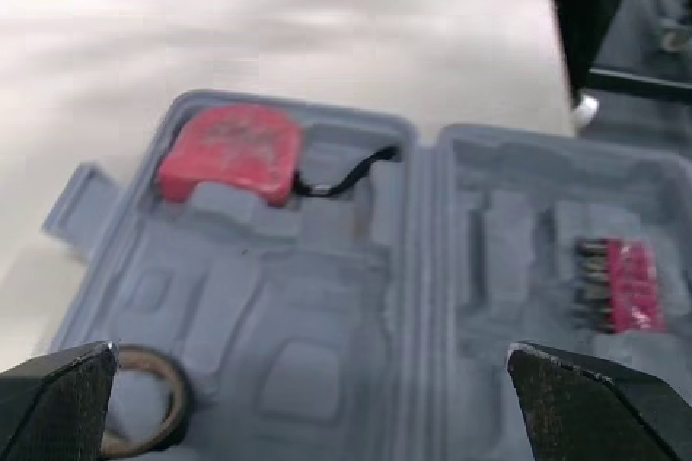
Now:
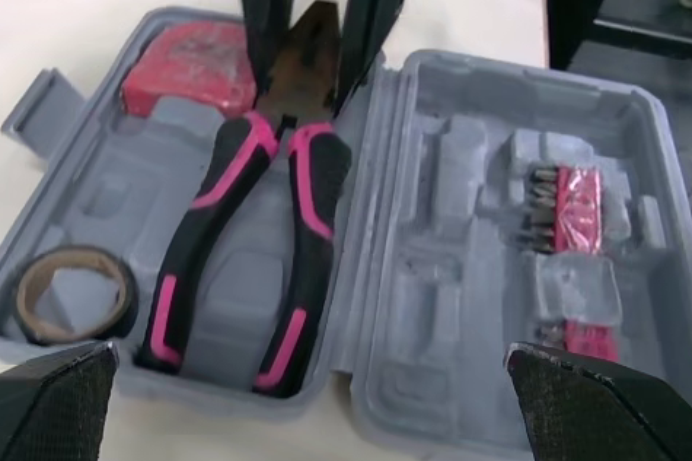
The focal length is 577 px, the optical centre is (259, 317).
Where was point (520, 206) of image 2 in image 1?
[571, 281]
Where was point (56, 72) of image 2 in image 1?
[94, 164]
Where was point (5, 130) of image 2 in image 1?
[47, 227]
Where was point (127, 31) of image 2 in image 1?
[155, 115]
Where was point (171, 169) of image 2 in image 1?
[214, 259]
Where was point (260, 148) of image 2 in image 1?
moved
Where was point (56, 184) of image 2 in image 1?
[99, 280]
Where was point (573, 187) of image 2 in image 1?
[624, 260]
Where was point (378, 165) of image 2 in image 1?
[425, 246]
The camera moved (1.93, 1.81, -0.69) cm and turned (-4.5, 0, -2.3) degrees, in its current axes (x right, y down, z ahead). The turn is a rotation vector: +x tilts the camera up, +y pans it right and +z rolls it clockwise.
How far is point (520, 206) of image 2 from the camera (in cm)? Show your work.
Match in image 1: (571, 281)
Lens distortion: small
With the camera's turn undone = (571, 281) rotated by (4.5, 0, 2.3) degrees = (575, 248)
Shift in x = 575 − 520 = 55 px
Pixels from centre = 575 − 259 = 316 px
Depth = (focal length × move right − pixels from centre × move ahead) / shift = (577 × 1.93 − 316 × (-0.69)) / 55 = (1113.61 − (-218.04)) / 55 = 1331.65 / 55 = 24.2 cm
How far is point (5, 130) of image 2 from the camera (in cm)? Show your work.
Match in image 1: (47, 227)
Lens distortion: small
With the camera's turn undone = (47, 227) rotated by (4.5, 0, 2.3) degrees = (48, 171)
Shift in x = 48 − 5 = 43 px
Pixels from centre = 48 − 259 = -211 px
Depth = (focal length × move right − pixels from centre × move ahead) / shift = (577 × 1.93 − (-211) × (-0.69)) / 43 = (1113.61 − 145.59) / 43 = 968.02 / 43 = 22.5 cm
